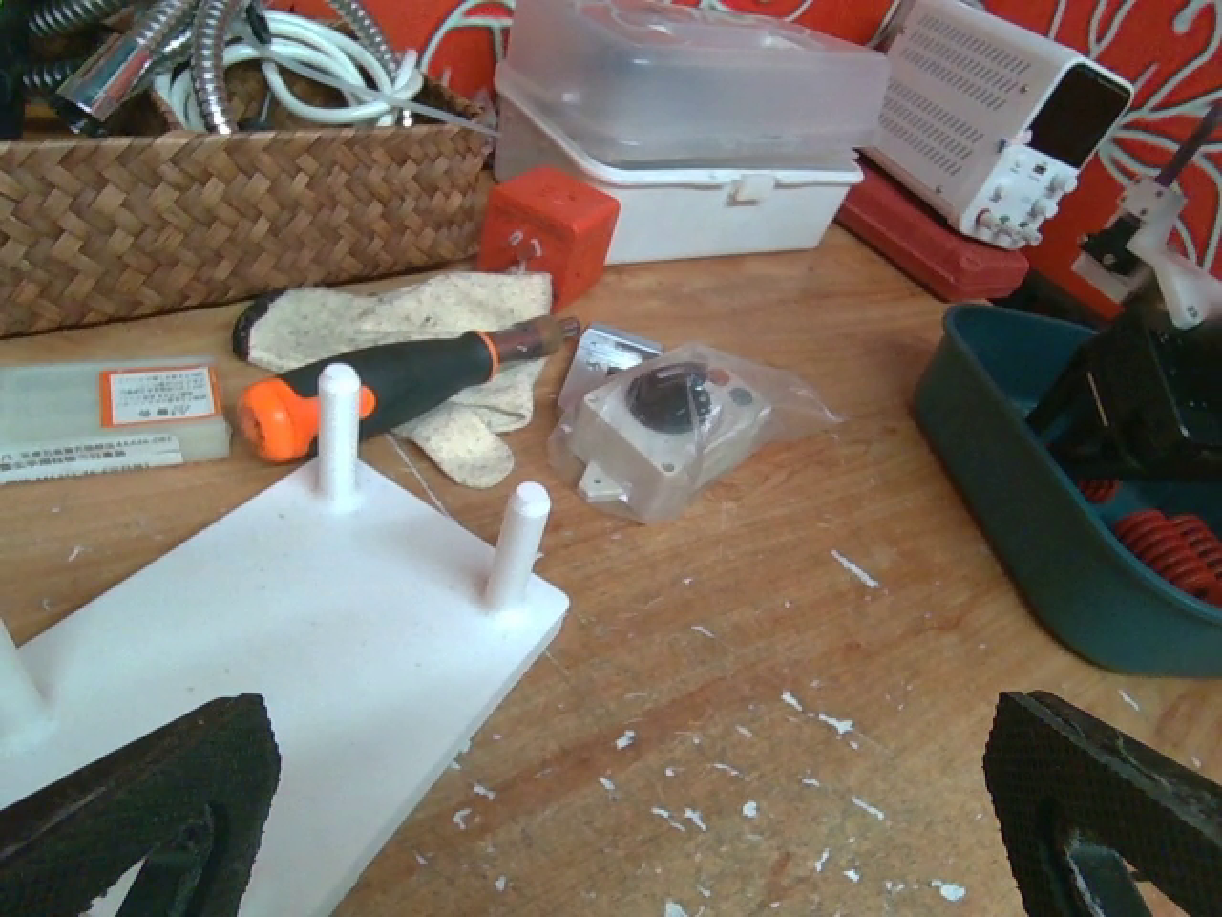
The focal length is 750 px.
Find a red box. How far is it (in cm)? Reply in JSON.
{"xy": [548, 224], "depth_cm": 41.6}
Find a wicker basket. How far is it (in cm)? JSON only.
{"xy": [121, 228], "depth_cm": 31.2}
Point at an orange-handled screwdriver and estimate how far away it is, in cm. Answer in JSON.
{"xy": [409, 377], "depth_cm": 32.0}
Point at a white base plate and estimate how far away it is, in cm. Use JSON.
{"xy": [350, 616], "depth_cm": 25.4}
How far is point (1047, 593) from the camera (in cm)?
35.9
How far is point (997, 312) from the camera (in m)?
0.475
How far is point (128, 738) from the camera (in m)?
0.208
